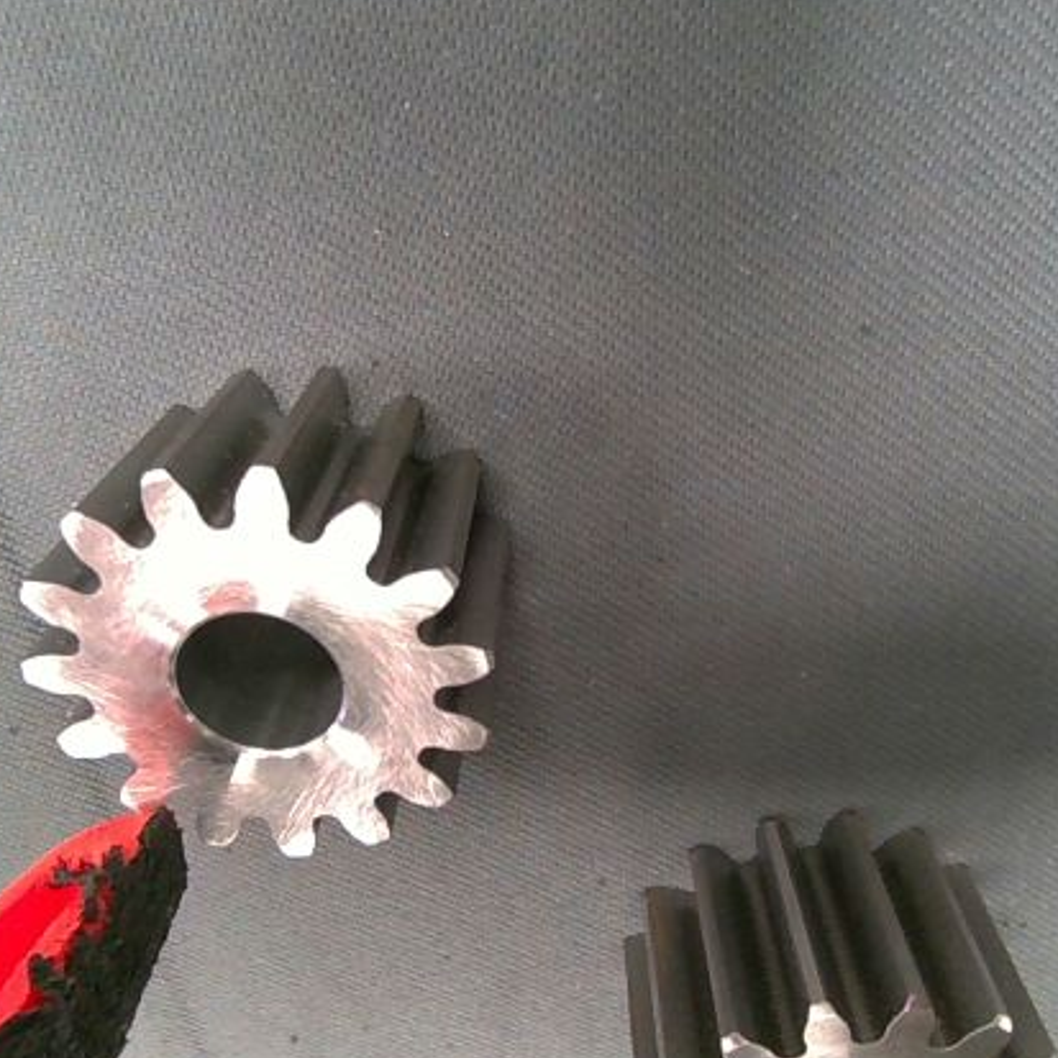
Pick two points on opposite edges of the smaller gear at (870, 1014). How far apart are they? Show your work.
Real span ≈ 4.4 cm
Edges: (635, 1032), (1031, 1002)
Span in pixels = √((1031 - 635)² + (1032 - 1002)²) = 397 px
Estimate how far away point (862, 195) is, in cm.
8.9
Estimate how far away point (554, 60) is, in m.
0.083
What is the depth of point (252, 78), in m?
0.084
